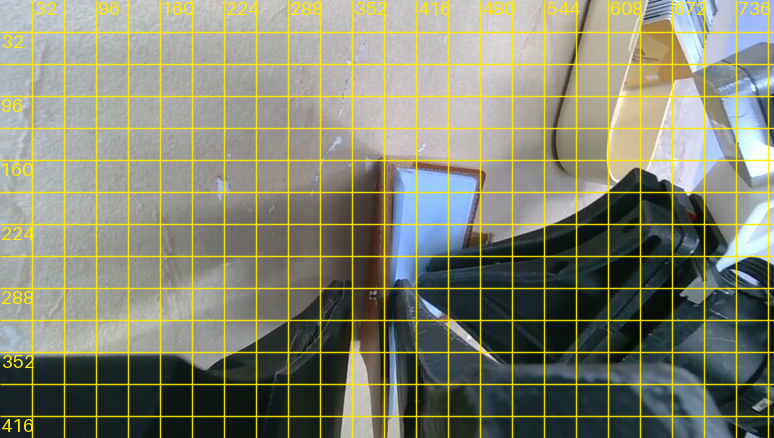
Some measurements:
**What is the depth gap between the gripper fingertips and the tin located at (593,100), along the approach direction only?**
16.5 cm

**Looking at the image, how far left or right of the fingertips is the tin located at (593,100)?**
14.8 cm to the right

